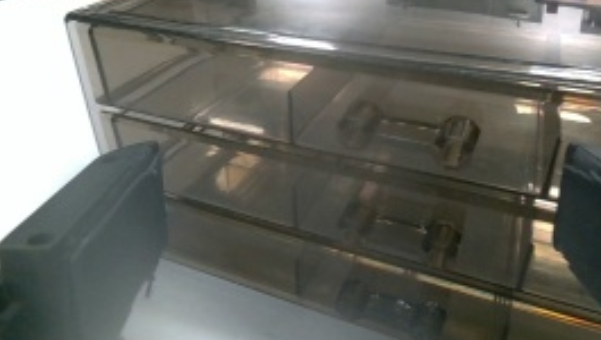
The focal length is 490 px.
Of pixel (198, 87) and pixel (182, 248), which lies nearer to the camera?
=> pixel (198, 87)
Of pixel (481, 295) and pixel (400, 98), which lies nearer to the camera?
=> pixel (400, 98)
Of pixel (116, 143) and pixel (255, 96), which lies nearer to the camera?
=> pixel (255, 96)
Report the depth value at pixel (35, 284). Answer in cm. Number only.
=> 6
